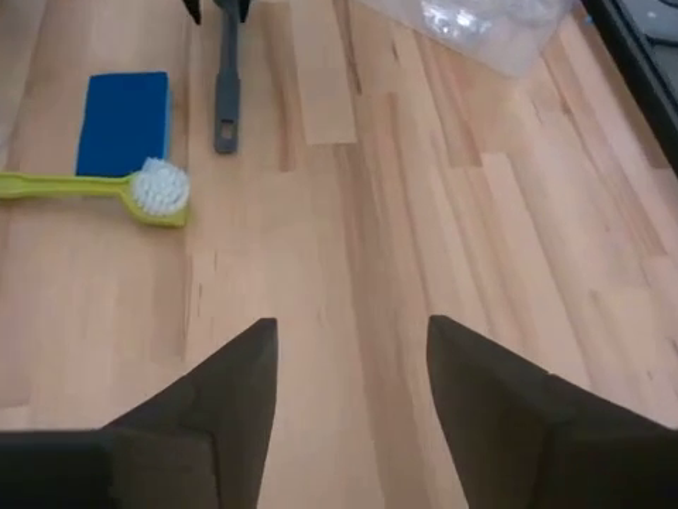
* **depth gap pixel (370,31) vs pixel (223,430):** 36.8 cm.
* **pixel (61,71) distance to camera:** 37.9 cm.
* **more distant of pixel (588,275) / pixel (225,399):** Pixel (588,275).
